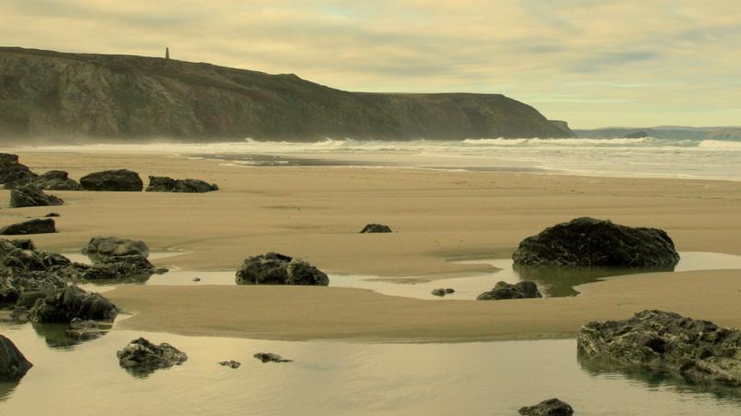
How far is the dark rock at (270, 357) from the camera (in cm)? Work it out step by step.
Edge pixels: (254, 358), (288, 358)
True size ≈ 22.8 cm
Apparent size = 288 − 254 = 34 px
Focal length ≈ 910 px
Depth = focal length × true size / apparent size = 910 × 22.8 / 34 = 610.2 cm
